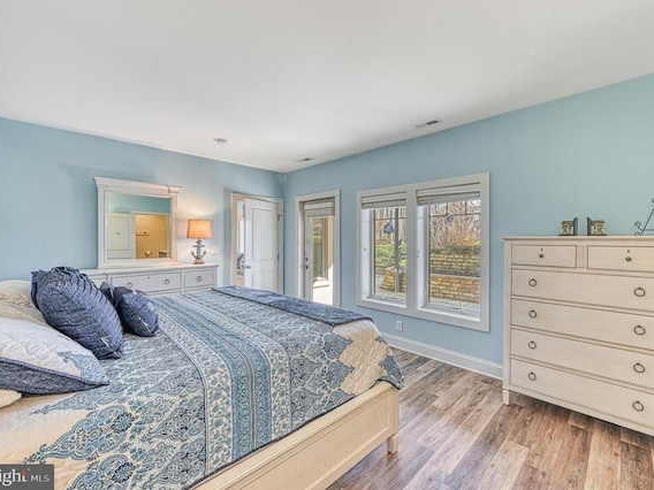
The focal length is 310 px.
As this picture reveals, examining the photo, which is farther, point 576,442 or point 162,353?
point 576,442

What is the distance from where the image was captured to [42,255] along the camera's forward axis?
325 cm

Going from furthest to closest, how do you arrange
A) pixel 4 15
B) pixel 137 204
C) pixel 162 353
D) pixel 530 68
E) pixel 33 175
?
pixel 137 204 → pixel 33 175 → pixel 530 68 → pixel 4 15 → pixel 162 353

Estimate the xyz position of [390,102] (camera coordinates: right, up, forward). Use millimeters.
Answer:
(547, 1201, 2558)

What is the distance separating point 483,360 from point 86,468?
300 centimetres

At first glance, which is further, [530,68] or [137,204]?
[137,204]

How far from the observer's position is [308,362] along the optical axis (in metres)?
1.49

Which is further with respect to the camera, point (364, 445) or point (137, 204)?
point (137, 204)

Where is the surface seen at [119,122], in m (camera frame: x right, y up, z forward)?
(-2.01, 1.19, 3.10)

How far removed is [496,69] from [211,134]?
277 centimetres

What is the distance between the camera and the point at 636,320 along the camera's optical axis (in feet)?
5.86

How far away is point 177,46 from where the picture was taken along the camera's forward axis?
6.21ft

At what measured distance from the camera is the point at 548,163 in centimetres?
249

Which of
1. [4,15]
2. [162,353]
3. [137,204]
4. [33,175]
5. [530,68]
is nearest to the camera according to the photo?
[162,353]

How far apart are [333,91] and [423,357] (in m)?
2.80

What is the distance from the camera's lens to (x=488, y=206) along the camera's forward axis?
2838 mm

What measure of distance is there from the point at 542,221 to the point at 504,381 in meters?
1.37

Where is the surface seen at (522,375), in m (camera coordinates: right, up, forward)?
(1.50, -1.00, 2.26)

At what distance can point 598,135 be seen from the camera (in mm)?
2248

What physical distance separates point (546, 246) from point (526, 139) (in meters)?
1.06

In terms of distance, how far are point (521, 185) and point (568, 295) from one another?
1069 mm

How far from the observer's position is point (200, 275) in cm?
397

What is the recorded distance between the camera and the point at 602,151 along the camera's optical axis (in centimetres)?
223
